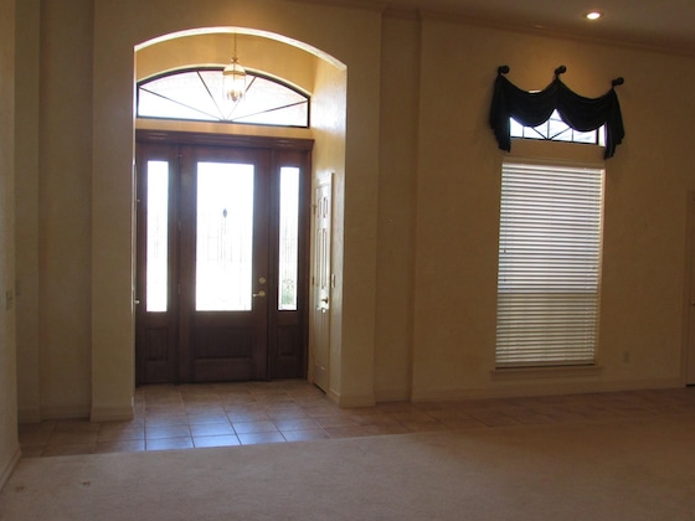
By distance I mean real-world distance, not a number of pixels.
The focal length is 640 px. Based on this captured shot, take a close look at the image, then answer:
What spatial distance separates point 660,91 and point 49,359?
630cm

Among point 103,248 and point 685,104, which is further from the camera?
point 685,104

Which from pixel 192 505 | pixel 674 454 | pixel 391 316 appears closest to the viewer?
pixel 192 505

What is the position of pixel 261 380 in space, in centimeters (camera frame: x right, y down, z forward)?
(-89, 124, 658)

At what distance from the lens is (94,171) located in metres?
5.00

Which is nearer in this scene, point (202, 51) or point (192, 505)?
point (192, 505)

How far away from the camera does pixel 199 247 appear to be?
6401 mm

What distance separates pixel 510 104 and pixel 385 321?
7.63 feet

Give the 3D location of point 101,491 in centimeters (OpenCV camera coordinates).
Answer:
(-140, 132, 362)

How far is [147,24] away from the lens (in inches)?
200

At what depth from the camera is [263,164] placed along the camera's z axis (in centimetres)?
655

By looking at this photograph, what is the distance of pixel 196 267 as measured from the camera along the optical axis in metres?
6.40

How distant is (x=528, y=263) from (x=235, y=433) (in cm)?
322

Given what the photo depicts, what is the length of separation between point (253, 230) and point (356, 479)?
10.7 ft

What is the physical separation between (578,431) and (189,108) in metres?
4.63

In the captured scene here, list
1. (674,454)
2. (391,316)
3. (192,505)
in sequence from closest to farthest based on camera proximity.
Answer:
1. (192,505)
2. (674,454)
3. (391,316)

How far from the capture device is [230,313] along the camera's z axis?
6502 millimetres

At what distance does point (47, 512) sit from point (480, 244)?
4.14 meters

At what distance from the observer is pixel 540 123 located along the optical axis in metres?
6.06

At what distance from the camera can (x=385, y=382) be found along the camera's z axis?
19.0 ft

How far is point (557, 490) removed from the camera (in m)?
3.78

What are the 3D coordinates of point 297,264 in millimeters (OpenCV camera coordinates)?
(-524, 47, 6688)

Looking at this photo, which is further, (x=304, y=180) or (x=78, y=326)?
(x=304, y=180)
